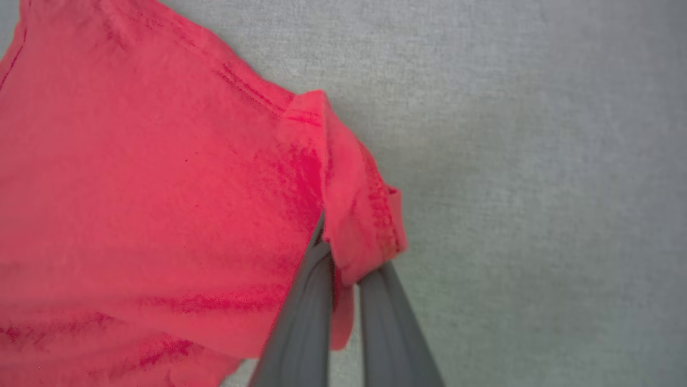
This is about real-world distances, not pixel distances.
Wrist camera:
What's the straight distance from the spot at pixel <480, 113> over to the spot at pixel <49, 102>? No need to be exact.
Approx. 280 millimetres.

At what distance from the camera does the garment seen at <160, 188> appear? No need to be exact.
Approx. 157 millimetres.

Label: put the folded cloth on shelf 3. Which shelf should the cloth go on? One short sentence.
The cloth should go on shelf 3.

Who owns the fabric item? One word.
Unknown

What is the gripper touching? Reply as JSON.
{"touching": "red-pink fabric"}

How distant is the spot at pixel <439, 213> from the garment seen at <160, 188>? No need to be exact.
Approx. 165 millimetres.

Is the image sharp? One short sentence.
No, the image looks soft and somewhat blurry.

